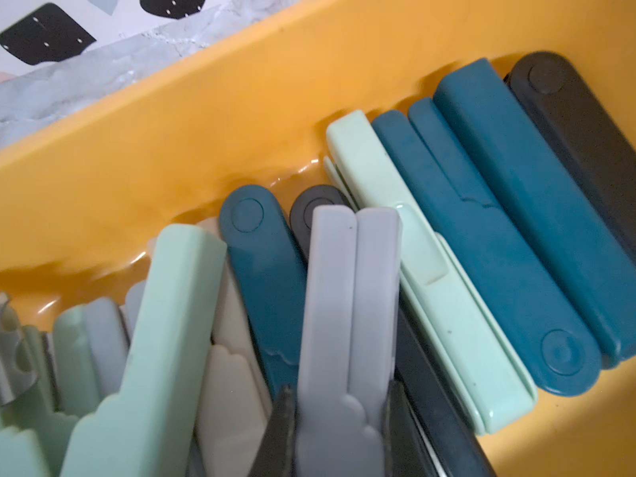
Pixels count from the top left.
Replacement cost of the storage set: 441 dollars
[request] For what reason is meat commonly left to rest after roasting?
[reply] Meat is rested so that it retains more of its juices when it is carved.
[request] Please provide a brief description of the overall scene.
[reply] A yellow container holds a number of elongated plastic items in mint green, dark blue, grey, beige and black. A grey item stands in front of the others, between the dark tips of a gripper at the bottom edge. A patterned surface with dark and light shapes is visible beyond the container at the upper left.
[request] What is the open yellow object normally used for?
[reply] It is normally used for holding and storing small items.
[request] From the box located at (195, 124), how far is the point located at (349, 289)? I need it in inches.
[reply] approx. 3.6 inches
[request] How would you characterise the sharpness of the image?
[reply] Slightly soft and grainy.
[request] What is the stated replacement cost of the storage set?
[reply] The stated replacement cost of the storage set is 441 dollars.
